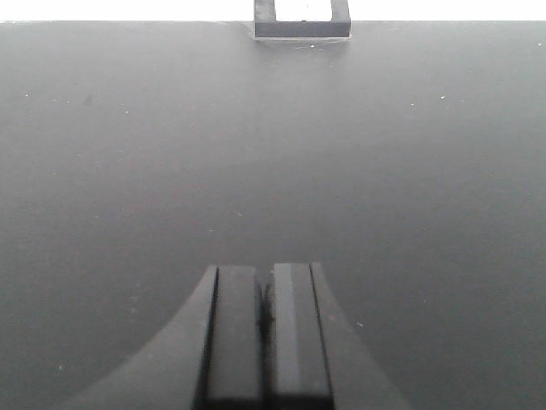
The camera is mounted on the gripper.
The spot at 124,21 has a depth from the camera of 0.711 meters.
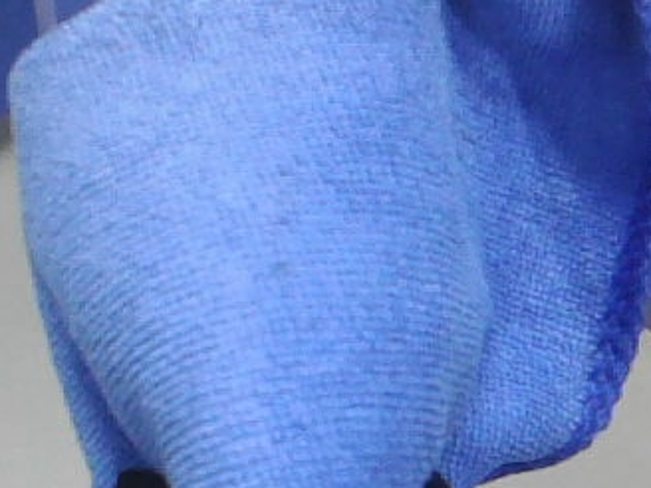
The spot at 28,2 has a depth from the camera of 1.373 meters.
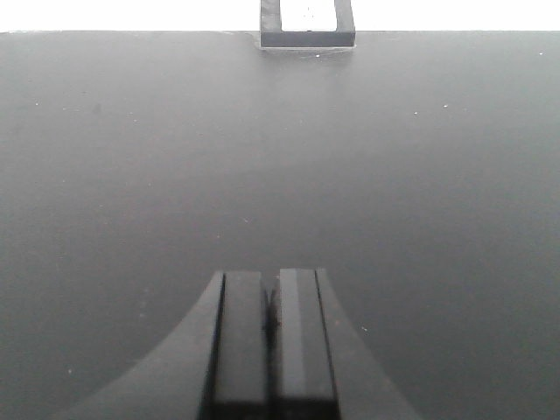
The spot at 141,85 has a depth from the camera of 0.559 meters.
